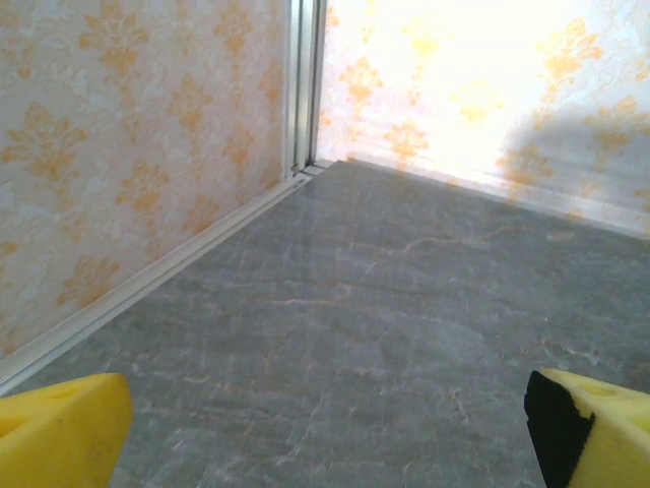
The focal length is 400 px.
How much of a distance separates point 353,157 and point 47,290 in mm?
395

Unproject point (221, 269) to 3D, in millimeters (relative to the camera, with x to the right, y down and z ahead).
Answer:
(-79, 20, 324)

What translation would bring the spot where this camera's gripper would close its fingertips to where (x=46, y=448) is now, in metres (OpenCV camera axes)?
(-0.050, 0.002, -0.023)

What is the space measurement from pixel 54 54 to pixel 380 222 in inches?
11.65

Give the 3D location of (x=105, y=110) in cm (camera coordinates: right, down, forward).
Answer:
(-16.5, -10.4, 30.5)

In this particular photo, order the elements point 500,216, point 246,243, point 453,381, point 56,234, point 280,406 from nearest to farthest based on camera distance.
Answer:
1. point 280,406
2. point 453,381
3. point 56,234
4. point 246,243
5. point 500,216

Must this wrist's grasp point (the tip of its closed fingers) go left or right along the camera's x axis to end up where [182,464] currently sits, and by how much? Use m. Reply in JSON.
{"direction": "left", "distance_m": 0.069}

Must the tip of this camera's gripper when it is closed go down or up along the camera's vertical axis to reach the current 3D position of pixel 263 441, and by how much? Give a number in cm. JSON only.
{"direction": "down", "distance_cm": 6.7}

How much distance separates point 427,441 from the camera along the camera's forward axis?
211mm

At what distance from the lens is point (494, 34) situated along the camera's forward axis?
0.42m

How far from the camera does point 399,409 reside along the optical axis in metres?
0.23

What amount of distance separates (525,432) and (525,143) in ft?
1.12

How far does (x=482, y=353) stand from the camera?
266 millimetres

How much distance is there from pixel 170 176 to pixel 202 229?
0.08 metres

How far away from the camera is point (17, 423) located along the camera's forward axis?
7.2 cm

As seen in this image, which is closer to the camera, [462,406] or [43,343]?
[462,406]

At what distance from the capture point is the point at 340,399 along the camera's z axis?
230 mm

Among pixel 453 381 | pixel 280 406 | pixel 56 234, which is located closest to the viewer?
pixel 280 406

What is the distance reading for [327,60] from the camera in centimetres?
51.6

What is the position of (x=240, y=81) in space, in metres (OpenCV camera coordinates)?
(-0.087, -0.178, 0.435)

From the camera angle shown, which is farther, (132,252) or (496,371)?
(132,252)

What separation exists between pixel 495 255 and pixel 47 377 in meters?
0.35

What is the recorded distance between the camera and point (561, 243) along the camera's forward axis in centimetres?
39.4

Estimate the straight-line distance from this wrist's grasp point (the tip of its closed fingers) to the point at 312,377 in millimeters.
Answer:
155

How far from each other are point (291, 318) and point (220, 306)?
0.172 feet

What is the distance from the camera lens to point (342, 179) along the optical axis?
48.5 centimetres
